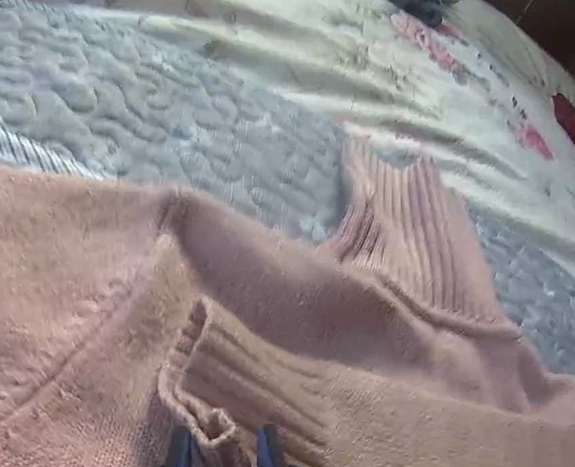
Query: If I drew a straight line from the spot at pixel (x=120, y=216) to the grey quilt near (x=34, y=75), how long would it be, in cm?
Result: The distance is about 13.2 cm.
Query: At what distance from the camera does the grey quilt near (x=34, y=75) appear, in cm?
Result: It's 21.6 cm away.
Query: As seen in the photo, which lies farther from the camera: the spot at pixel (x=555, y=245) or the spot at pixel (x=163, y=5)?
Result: The spot at pixel (x=555, y=245) is farther.
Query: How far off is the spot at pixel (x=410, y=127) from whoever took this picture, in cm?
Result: About 40.6 cm from the camera.
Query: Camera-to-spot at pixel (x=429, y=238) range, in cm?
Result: I'd estimate 28.3 cm.
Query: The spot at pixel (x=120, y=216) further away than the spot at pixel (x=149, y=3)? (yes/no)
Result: no
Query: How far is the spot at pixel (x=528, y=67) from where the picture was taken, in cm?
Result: The camera is 99.3 cm from the spot at pixel (x=528, y=67).
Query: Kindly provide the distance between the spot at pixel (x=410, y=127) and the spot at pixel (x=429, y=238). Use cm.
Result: My estimate is 16.9 cm.
